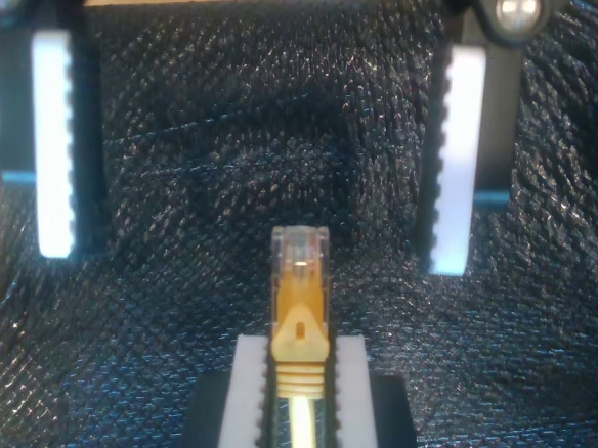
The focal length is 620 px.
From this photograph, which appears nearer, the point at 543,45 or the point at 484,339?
the point at 484,339

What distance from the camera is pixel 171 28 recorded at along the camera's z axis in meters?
0.497

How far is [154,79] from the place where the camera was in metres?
0.490

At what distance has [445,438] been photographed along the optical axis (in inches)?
8.10

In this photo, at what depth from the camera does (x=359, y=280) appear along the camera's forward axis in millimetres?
459

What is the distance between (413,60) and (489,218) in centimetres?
13.5

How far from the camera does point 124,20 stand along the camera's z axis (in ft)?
1.646

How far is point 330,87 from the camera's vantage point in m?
0.482

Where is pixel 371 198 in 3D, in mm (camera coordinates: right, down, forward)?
(54, -19, 468)

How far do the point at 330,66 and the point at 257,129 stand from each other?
75 mm

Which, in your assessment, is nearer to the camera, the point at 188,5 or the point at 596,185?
the point at 596,185

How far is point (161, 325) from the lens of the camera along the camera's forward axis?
1.518 ft

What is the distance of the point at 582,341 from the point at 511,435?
0.083 meters

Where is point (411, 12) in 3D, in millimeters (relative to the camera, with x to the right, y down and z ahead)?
(88, -167, 491)

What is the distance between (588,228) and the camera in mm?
456

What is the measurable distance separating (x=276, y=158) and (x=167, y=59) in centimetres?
11.8

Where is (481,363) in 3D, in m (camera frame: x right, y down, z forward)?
(0.129, 0.099, 0.444)

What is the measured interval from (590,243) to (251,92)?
0.276 metres

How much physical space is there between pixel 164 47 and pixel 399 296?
266 millimetres

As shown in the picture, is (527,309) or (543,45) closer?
(527,309)

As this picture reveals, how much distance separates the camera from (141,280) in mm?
469
